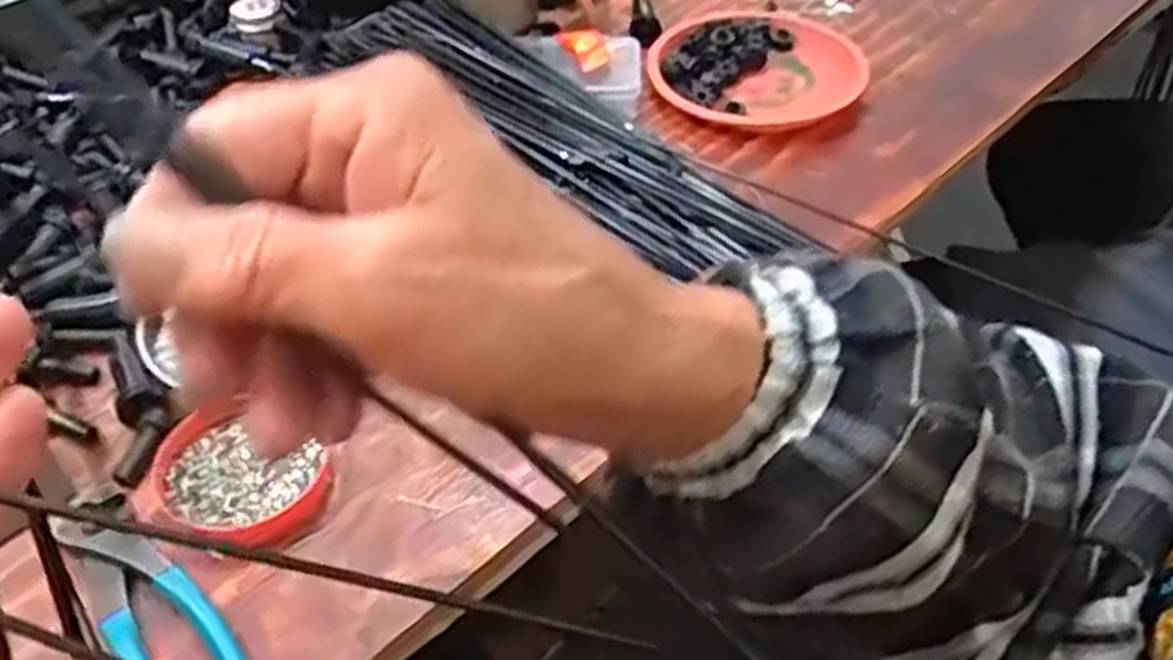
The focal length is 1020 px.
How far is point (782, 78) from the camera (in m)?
0.736
